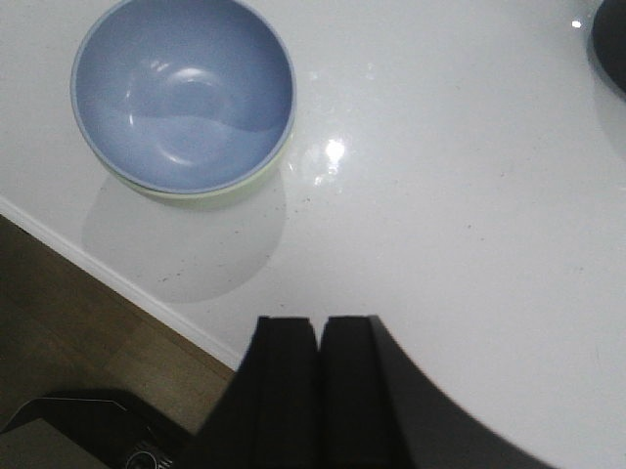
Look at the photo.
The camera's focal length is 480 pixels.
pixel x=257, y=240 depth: 337 mm
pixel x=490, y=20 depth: 438 mm
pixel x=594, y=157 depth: 380 mm
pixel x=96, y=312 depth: 1033 mm
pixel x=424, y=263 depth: 336 mm
